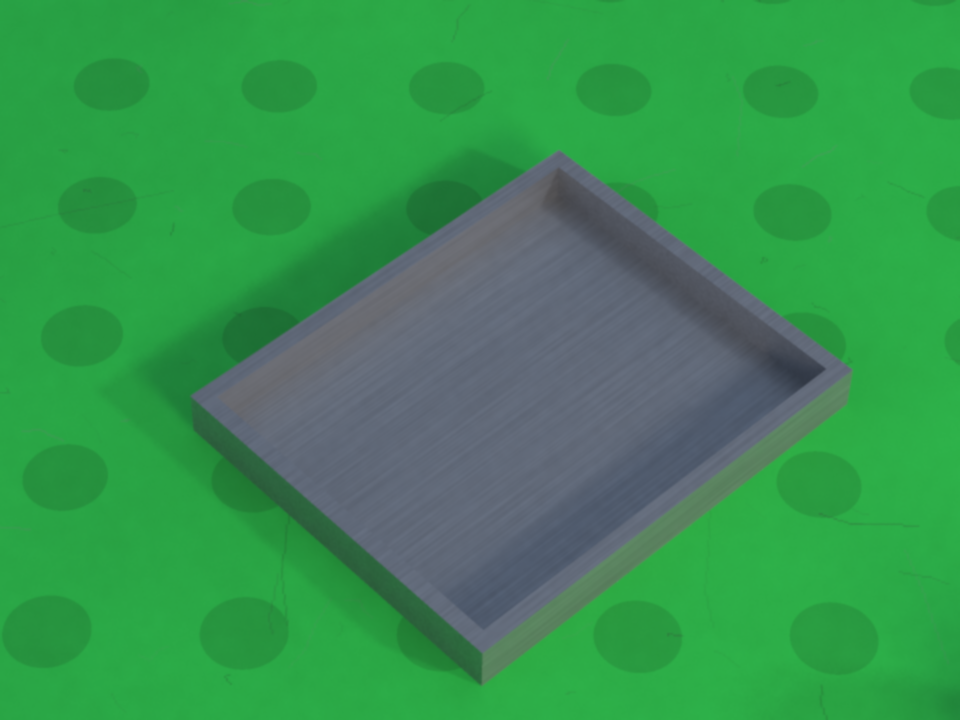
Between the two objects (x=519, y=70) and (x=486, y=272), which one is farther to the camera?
(x=519, y=70)

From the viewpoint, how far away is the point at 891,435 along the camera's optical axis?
80.3 cm

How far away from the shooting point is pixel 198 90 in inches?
34.96

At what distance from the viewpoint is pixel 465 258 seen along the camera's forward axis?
840mm

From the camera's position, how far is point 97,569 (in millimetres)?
769

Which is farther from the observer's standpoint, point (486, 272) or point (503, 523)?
point (486, 272)

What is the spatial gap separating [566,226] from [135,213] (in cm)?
12.6

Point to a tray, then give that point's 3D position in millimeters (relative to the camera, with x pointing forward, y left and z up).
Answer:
(519, 411), at (803, -11, -14)

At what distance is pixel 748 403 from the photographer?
31.72 inches

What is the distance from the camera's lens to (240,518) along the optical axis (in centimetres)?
78.1

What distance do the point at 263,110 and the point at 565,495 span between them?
0.571ft

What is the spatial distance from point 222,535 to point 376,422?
0.055 meters

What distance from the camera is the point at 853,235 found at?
0.852 metres

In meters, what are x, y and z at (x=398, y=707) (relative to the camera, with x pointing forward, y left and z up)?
(0.742, 0.021, -0.088)

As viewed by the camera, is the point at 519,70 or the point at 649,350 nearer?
the point at 649,350

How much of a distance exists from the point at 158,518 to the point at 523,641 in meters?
0.107

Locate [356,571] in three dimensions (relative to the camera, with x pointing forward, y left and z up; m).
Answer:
(0.768, 0.033, -0.056)

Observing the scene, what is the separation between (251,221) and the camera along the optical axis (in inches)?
33.56
